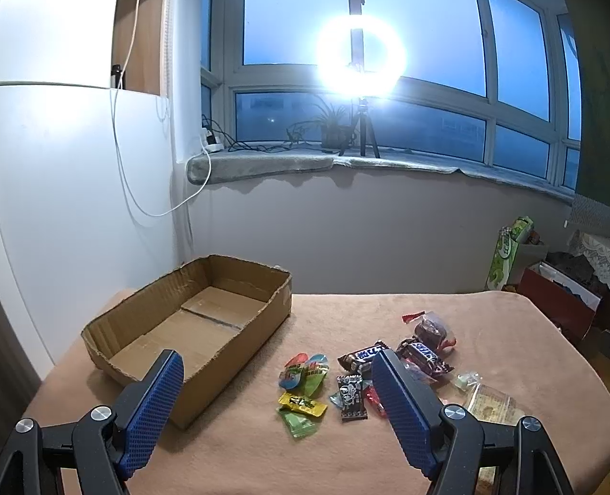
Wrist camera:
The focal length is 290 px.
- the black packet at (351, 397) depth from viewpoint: 271 millimetres
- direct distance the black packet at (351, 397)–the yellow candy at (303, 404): 50 millimetres
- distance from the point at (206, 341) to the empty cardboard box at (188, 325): 47 millimetres
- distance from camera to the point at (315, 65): 1344 millimetres
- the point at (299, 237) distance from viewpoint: 884 millimetres
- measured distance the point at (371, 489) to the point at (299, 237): 743 millimetres
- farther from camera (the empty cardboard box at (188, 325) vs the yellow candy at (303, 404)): the empty cardboard box
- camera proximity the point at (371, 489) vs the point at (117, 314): the point at (371, 489)
